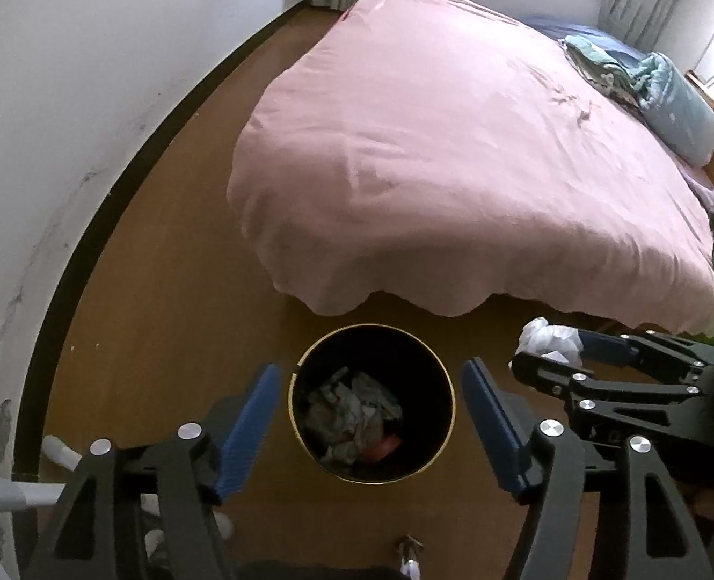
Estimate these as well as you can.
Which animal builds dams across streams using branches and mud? The beaver
what is distance of the point at (x=566, y=311) to the camera
[centimeters] 57.9
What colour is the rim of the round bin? Gold or yellow
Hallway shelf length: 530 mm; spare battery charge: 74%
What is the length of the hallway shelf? The hallway shelf is 530 mm long.
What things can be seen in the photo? A bed with a cover, a round bin with rubbish in it, gripper jaws, a crumpled white wad, a wall and a floor
How much extra distance from the camera does the point at (x=206, y=84) have compared with the pink cover at (x=463, y=158)? [centimeters] 60.1
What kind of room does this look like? A bedroom
